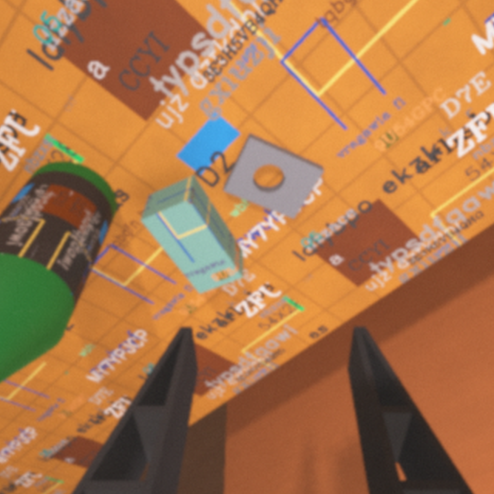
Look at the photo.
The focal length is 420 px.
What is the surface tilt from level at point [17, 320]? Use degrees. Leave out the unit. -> 62
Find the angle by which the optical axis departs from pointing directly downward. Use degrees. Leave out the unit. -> 38
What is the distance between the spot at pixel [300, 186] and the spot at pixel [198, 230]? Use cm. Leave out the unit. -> 8.4
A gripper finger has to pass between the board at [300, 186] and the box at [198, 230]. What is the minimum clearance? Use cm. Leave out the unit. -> 1.5
